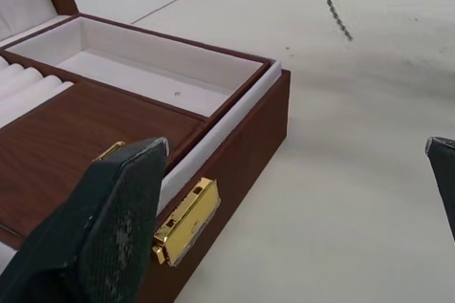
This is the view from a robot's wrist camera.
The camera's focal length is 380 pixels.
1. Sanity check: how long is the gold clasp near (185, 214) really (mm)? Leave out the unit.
37
